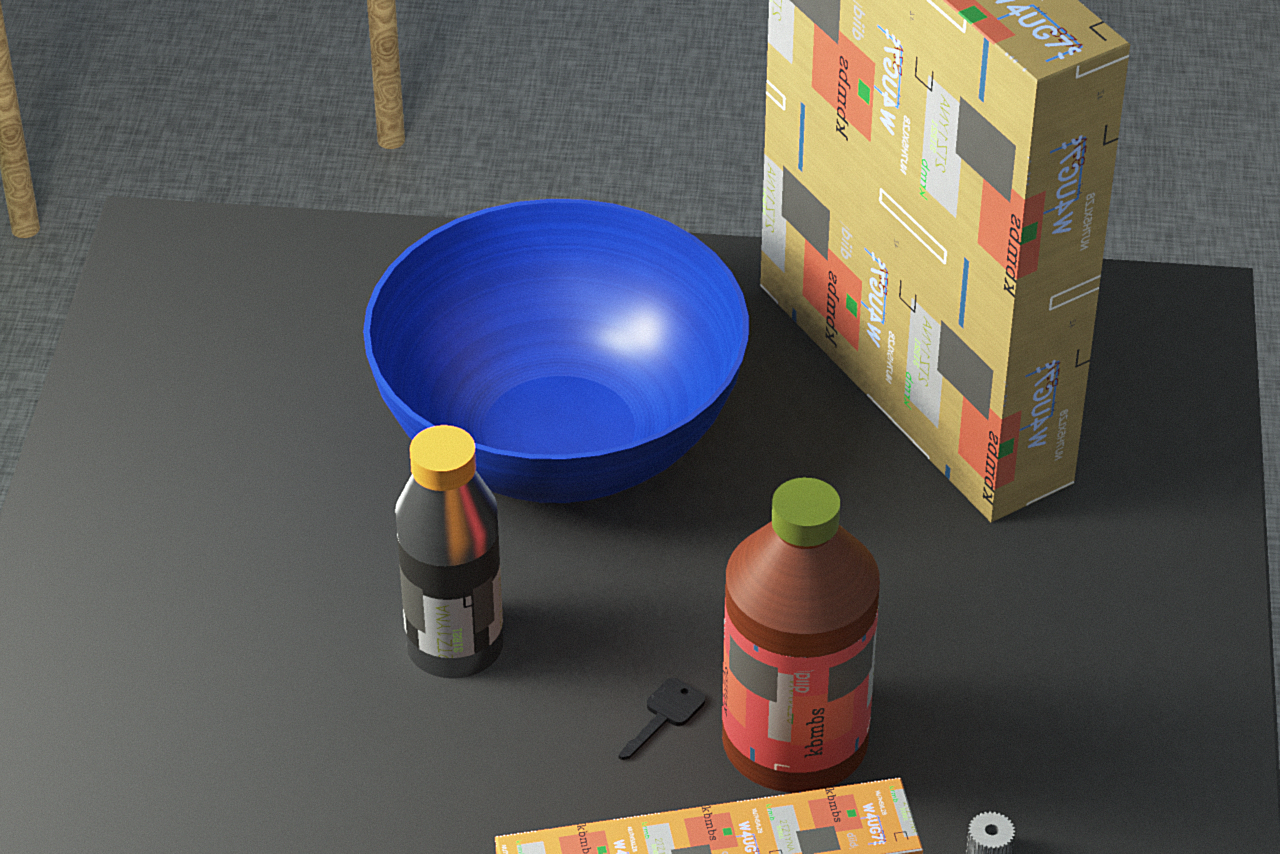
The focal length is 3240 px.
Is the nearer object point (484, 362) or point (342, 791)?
point (342, 791)

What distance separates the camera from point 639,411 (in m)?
1.70

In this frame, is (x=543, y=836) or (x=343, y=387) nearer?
(x=543, y=836)

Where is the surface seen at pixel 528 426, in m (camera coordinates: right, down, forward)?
(-0.058, 0.000, 1.696)

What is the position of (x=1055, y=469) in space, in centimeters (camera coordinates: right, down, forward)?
(21.2, 2.2, 165.2)

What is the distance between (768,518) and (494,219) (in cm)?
21.8

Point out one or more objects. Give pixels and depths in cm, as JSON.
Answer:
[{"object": "bottle", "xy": [799, 645], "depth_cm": 145.2}, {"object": "key", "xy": [666, 711], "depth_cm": 155.7}]

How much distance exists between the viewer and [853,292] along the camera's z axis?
1685mm

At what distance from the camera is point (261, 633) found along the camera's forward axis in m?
1.60

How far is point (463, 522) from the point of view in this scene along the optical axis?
4.951 ft

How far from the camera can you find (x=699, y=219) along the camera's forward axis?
3.22 metres

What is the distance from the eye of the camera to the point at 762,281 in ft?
5.82

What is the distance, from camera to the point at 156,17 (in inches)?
136.10

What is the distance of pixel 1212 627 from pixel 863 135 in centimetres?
29.8

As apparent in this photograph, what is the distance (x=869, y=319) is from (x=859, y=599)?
26.4 centimetres

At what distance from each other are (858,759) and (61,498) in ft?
1.44

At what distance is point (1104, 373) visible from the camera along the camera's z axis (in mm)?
1729

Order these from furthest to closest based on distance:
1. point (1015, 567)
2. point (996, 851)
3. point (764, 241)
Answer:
point (764, 241) > point (1015, 567) > point (996, 851)
